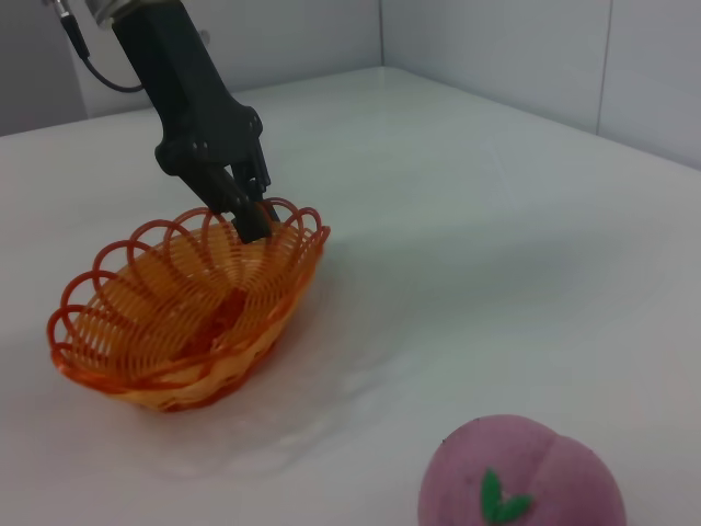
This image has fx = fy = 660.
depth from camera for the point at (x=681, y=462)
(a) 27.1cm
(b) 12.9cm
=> a
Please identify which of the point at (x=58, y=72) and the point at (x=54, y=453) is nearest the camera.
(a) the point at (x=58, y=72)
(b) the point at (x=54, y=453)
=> b
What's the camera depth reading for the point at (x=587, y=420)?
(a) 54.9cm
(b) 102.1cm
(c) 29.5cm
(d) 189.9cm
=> c
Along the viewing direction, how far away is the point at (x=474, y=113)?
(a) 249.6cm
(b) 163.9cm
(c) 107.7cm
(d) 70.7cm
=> d
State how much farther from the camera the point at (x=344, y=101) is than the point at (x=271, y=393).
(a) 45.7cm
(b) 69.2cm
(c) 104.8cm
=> a
